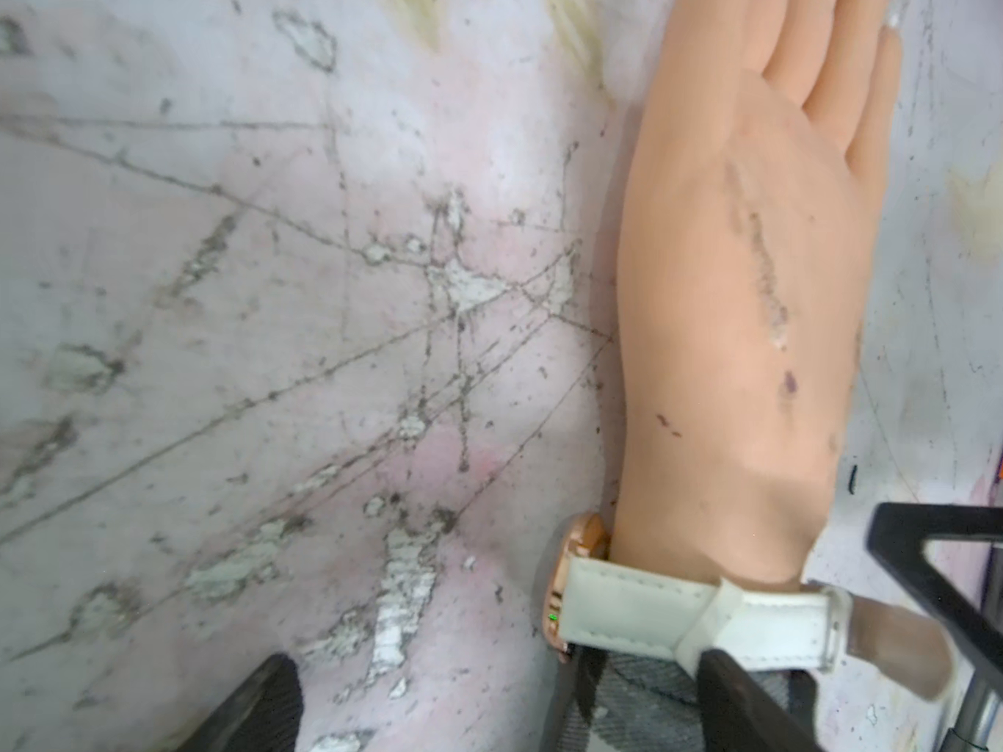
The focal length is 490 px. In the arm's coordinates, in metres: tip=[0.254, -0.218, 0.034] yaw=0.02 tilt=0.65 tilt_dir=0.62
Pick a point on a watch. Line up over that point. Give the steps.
Watch: at (678, 613)
Going straight down, the gripper lands at: (445, 627)
Error right in the image ≈ 0.041 m
Error up in the image ≈ 0.006 m
Image right, in the arm's axes = (cos(yaw), sin(yaw)) = (cos(0.02), sin(0.02)) = (1.000, 0.020)
Image up, in the arm's axes = (-sin(yaw), cos(yaw)) = (-0.020, 1.000)
Move = error right × image right + error up × image up = 0.041 × (1.000, 0.020) + 0.006 × (-0.020, 1.000) = (0.041, 0.007) m
Target = tip + move = (0.254, -0.218) + (0.041, 0.007) = (0.295, -0.211) m
Distance to move = √(0.041² + 0.007²) = 0.042 m
Lined up already (within 0.02 m)? 0.042 ≥ 0.02, so no
